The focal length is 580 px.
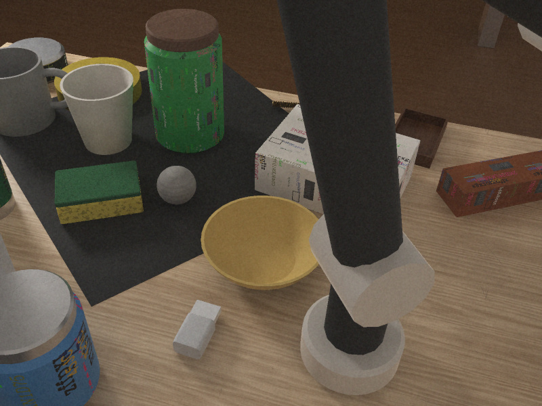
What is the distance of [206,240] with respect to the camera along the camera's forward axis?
565mm

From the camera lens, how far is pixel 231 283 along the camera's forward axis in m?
0.564

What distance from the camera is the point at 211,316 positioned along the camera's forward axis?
0.517 m

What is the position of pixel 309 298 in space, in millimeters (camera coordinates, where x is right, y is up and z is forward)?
(37, -91, 554)

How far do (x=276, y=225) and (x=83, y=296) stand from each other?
0.668 feet

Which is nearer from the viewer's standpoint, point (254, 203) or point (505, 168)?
point (254, 203)

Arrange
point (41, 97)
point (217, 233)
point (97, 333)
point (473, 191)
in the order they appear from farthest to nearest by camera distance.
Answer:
point (41, 97)
point (473, 191)
point (217, 233)
point (97, 333)

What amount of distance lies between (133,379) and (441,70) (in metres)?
2.206

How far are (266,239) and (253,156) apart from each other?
146 millimetres

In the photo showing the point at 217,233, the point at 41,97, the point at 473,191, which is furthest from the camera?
the point at 41,97

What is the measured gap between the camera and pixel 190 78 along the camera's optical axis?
0.637 metres

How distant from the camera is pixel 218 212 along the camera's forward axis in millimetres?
588

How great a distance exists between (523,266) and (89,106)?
496mm

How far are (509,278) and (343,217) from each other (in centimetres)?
30.4

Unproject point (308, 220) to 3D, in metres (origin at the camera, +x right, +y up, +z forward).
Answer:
(0.039, -0.018, 0.592)

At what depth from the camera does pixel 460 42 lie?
259.7 cm

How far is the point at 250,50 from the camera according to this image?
2474 millimetres

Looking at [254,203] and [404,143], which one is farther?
[404,143]

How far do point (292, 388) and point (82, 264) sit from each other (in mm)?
243

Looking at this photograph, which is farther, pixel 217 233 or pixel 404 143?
pixel 404 143

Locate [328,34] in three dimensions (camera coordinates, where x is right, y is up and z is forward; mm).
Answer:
(26, 76, 259)

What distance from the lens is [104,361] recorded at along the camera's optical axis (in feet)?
1.629

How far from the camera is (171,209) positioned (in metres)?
0.638
